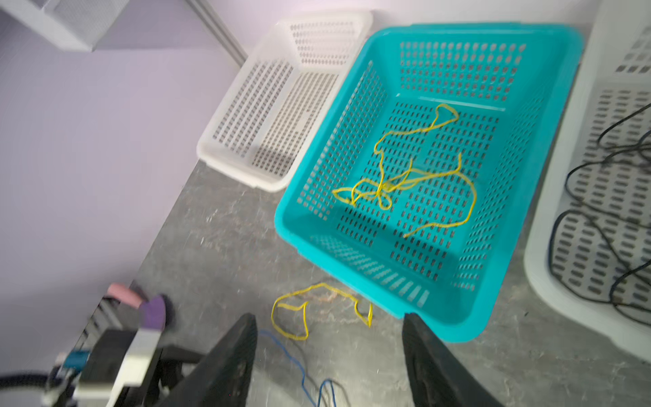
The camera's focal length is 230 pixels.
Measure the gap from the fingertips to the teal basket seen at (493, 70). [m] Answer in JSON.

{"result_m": 0.391}

